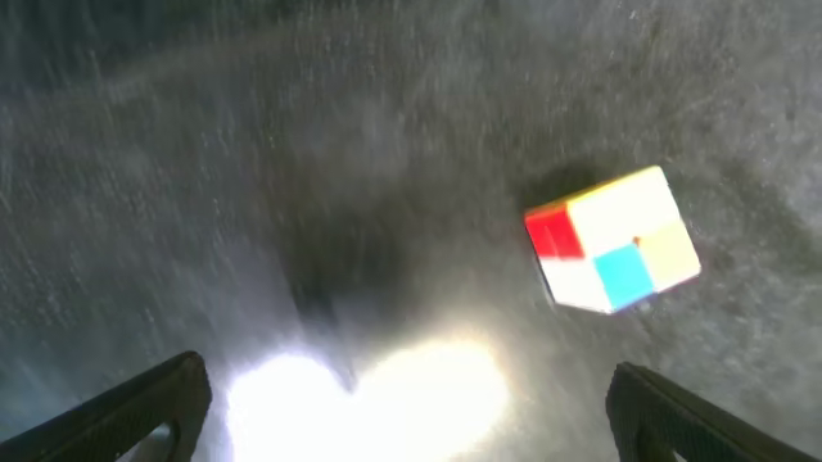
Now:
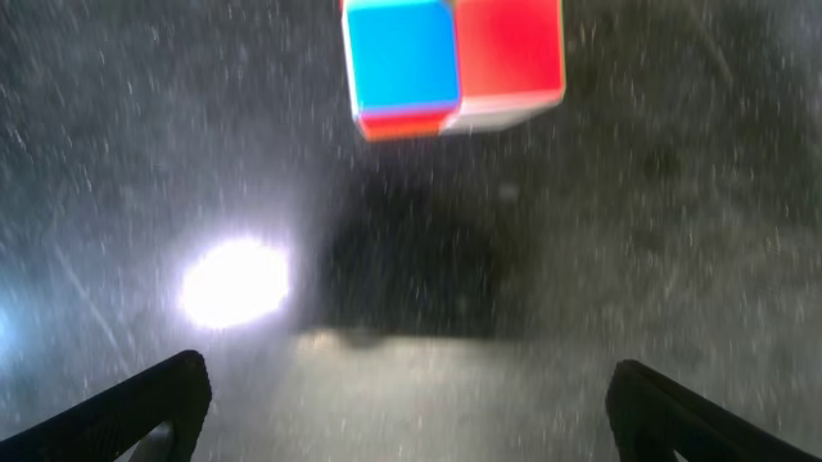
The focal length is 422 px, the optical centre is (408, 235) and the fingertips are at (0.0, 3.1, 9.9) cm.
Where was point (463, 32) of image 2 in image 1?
[646, 256]
